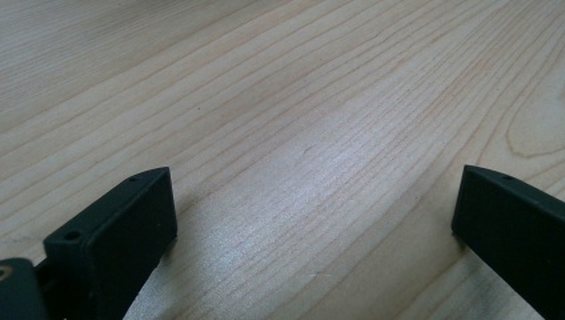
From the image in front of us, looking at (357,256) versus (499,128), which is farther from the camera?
(499,128)

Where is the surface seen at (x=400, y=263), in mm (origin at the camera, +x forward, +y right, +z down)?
(87, 35, 31)

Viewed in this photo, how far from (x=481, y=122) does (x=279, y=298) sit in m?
0.10

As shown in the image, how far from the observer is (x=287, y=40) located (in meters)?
0.13

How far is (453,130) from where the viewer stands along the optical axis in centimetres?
10.8

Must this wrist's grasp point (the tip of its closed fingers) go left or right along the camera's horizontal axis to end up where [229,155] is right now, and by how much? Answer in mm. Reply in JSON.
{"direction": "left", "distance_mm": 28}

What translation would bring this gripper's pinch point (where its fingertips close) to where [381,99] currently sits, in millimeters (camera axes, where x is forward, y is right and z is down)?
(1, 30, -32)

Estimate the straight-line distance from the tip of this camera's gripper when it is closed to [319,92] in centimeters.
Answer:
3.5

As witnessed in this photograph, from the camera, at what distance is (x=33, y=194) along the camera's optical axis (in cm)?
9.7

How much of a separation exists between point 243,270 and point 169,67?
8.8 centimetres

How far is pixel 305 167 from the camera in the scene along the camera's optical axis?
3.98 inches

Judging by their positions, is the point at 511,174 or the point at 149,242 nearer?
the point at 149,242

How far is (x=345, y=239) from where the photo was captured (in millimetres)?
90

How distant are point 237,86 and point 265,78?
1.2 cm

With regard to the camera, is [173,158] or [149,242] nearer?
[149,242]

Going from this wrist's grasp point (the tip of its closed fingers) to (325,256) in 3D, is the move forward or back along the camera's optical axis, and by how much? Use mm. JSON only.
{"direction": "back", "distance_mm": 26}

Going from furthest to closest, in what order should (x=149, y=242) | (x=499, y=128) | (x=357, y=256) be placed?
(x=499, y=128), (x=357, y=256), (x=149, y=242)

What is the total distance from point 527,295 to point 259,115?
0.300 ft

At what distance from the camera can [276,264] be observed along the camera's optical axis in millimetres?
87

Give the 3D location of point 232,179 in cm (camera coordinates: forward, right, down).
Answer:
(9.9, -1.7, 0.6)

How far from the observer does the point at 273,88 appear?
117 millimetres

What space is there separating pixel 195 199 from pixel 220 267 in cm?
2.4

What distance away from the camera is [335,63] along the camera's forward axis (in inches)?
4.82

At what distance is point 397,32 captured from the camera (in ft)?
0.43

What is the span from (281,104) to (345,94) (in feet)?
0.09

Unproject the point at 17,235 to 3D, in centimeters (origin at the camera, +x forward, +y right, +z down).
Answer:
(9.1, -8.4, 2.4)

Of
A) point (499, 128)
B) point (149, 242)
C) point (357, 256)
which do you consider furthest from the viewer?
point (499, 128)
